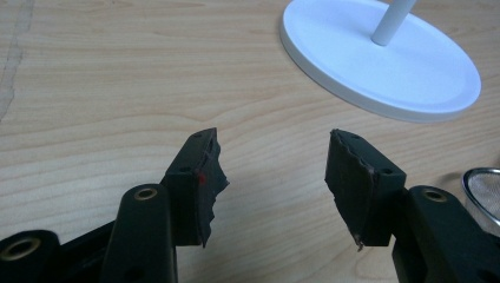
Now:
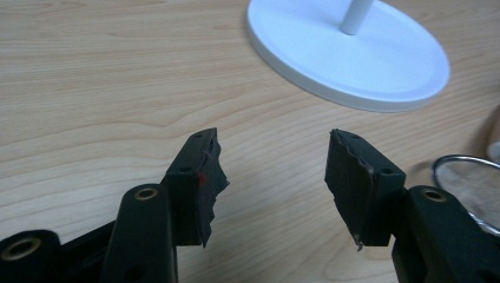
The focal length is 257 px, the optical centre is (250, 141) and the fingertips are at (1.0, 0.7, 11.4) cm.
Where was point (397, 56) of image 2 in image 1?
[428, 68]
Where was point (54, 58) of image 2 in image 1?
[105, 52]
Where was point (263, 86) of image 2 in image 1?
[297, 90]
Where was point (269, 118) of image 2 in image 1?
[302, 120]
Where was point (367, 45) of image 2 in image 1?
[397, 56]
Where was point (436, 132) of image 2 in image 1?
[466, 145]
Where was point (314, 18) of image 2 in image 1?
[347, 27]
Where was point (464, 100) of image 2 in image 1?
[494, 116]
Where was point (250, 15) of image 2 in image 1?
[285, 22]
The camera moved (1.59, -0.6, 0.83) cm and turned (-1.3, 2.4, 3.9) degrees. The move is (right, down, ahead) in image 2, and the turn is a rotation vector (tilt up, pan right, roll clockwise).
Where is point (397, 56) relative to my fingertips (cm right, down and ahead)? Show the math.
Match in image 1: (428, 68)
Lens distortion: small
With the camera's turn undone = (428, 68) rotated by (1.3, -2.4, -3.9) degrees = (408, 52)
Shift in x = 408 − 397 = 11 px
Pixels from centre = 408 − 250 = 158 px
Depth = (focal length × move right − pixels from centre × move ahead) ÷ shift = (257 × 1.59 − 158 × 0.83) ÷ 11 = (408.63 − 131.14) ÷ 11 = 277.49 ÷ 11 = 25.2 cm
Right of the camera ≈ 14.6 cm
Down from the camera ≈ -8.5 cm
Offset = (right, down, depth) − fingertips = (14.6, -8.5, 25.2) − (1.0, 0.7, 11.4) = (13.6, -9.2, 13.8) cm
Between the fingers? no
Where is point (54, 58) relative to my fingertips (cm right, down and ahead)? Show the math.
Match in image 1: (105, 52)
Lens distortion: small
With the camera's turn undone = (105, 52) rotated by (1.3, -2.4, -3.9) degrees = (83, 54)
Shift in x = 83 − 54 = 29 px
Pixels from centre = 83 − 250 = -167 px
Depth = (focal length × move right − pixels from centre × move ahead) ÷ shift = (257 × 1.59 − (-167) × 0.83) ÷ 29 = (408.63 − (-138.61)) ÷ 29 = 547.24 ÷ 29 = 18.9 cm
Right of the camera = (x − centre x) × depth ÷ focal length = (54 − 250) × 18.9 ÷ 257 = -14.4 cm
Down from the camera = (y − centre y) × depth ÷ focal length = (58 − 141) × 18.9 ÷ 257 = -6.1 cm
Offset = (right, down, depth) − fingertips = (-14.4, -6.1, 18.9) − (1.0, 0.7, 11.4) = (-15.4, -6.8, 7.5) cm
Between the fingers? no
